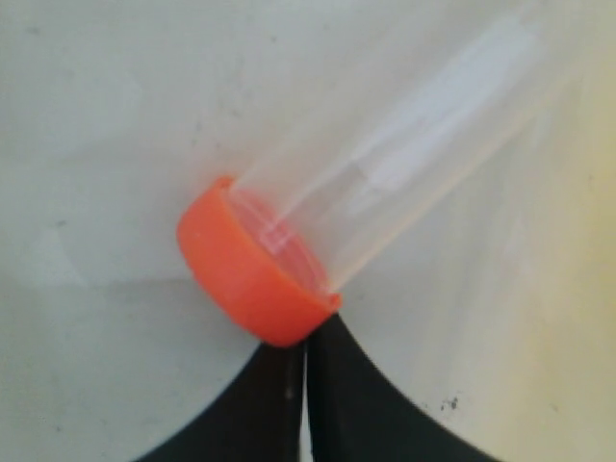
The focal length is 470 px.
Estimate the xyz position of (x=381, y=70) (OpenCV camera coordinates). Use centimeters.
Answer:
(1.5, -2.9, 9.8)

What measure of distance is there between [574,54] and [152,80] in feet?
0.282

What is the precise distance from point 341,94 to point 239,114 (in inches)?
0.85

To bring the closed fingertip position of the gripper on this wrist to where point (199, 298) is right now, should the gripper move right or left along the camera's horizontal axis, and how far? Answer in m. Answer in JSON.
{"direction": "left", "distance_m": 0.025}

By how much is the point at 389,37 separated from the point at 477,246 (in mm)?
57

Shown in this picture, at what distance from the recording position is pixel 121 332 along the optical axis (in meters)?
0.116

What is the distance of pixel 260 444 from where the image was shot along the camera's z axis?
0.202 ft

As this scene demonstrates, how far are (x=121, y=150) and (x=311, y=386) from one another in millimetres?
62

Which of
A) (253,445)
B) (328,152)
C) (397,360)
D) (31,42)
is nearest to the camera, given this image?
(253,445)

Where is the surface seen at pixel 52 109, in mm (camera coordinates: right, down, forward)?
(-48, -20, 90)

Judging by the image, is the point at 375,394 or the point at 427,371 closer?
the point at 375,394

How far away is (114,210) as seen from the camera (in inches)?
3.98

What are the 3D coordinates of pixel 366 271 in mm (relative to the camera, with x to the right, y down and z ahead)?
(15, 15, 120)

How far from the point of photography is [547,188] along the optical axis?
111 mm

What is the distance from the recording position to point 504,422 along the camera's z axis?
0.146 meters

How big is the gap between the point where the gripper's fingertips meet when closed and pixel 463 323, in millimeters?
45

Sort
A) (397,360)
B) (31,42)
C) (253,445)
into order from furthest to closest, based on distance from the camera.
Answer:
1. (397,360)
2. (31,42)
3. (253,445)

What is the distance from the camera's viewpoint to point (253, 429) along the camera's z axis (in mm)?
65

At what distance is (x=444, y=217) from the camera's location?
0.381 feet

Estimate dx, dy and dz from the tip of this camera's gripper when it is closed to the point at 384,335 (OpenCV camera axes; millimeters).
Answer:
(22, 1, 9)

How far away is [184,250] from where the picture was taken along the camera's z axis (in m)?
0.104

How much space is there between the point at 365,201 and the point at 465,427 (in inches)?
3.50

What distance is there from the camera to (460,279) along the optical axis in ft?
0.406

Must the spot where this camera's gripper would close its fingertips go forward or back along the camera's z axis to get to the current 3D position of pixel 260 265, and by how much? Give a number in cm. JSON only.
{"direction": "back", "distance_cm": 2.5}

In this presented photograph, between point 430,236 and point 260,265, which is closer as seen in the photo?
point 260,265

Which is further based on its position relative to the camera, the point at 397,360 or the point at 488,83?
the point at 397,360

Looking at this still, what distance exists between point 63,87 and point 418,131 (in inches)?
2.86
